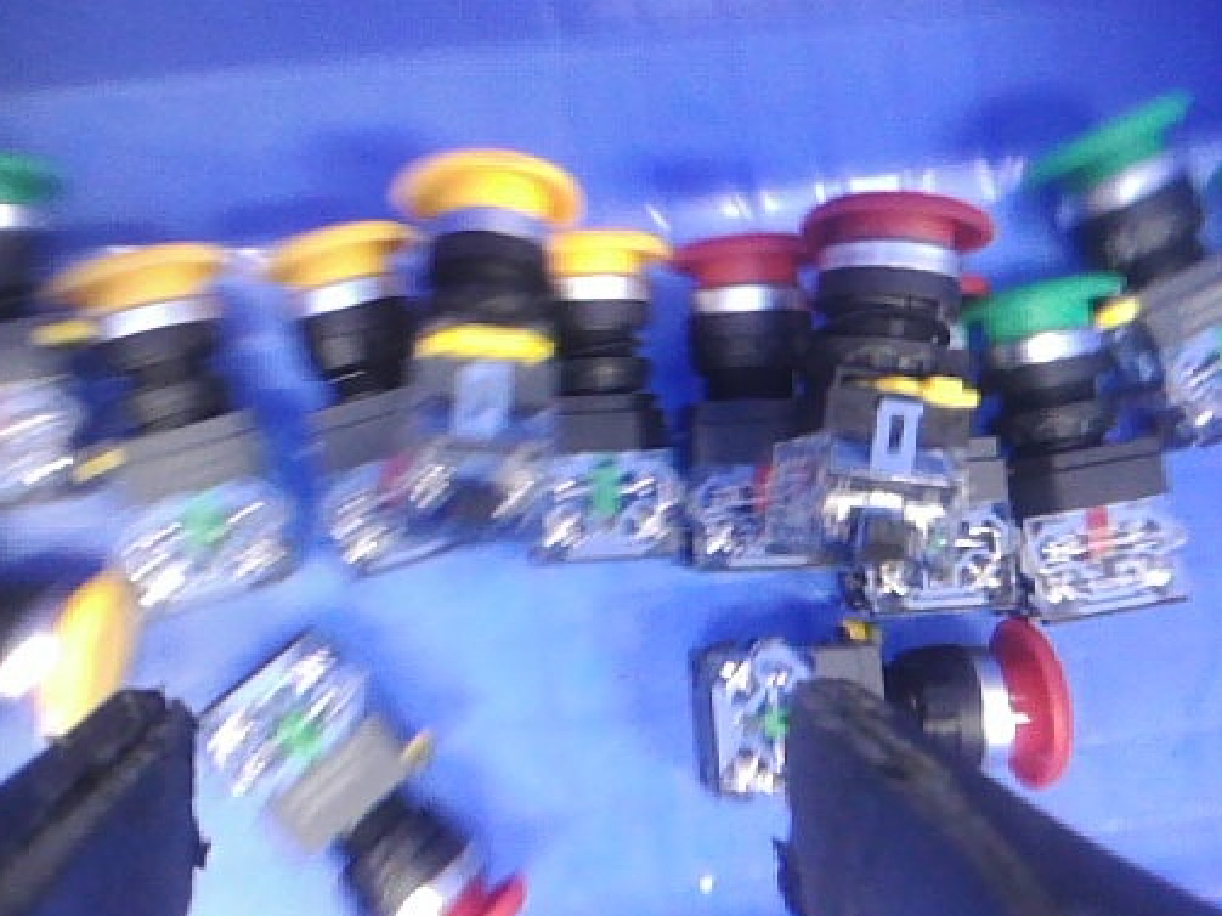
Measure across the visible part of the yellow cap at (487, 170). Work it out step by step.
True span ~ 1.2 cm
Edges: (486, 206), (489, 148)
Span in pixels = sqrt((489 - 486)**2 + (206 - 148)**2) = 58 px
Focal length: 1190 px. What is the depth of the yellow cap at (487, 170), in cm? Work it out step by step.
Distance from the camera = focal length * true span / span in pixels = 1190 * 1.2 / 58 = 24.6 cm
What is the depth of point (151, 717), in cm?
10.8
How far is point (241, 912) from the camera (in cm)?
28.3
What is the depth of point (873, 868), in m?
0.10
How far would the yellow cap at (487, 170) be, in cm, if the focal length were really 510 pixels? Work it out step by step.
Distance from the camera = focal length * true span / span in pixels = 510 * 1.2 / 58 = 10.6 cm
